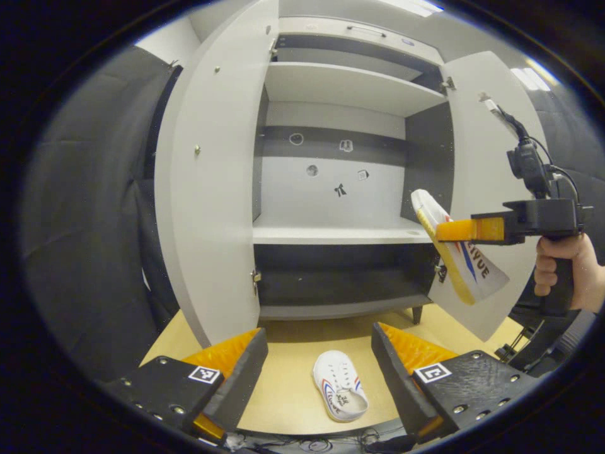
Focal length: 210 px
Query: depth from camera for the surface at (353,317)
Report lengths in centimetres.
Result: The depth is 54.9 cm.
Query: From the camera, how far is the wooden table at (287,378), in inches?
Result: Roughly 12.6 in from the viewpoint.
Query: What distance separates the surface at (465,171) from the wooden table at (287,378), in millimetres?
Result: Roughly 670 mm.
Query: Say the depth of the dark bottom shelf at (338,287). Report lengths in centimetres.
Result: It's 54.0 cm away.
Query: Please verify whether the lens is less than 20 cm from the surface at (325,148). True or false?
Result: False
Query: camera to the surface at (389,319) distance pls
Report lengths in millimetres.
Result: Looks like 522 mm.
